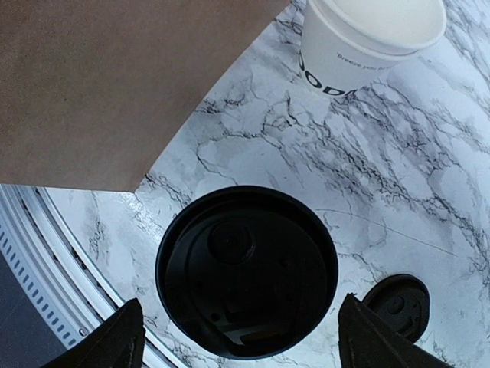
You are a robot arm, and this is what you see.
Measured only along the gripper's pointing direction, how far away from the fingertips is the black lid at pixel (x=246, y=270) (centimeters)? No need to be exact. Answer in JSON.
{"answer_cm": 2}
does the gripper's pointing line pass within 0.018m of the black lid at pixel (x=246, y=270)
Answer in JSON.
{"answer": true}
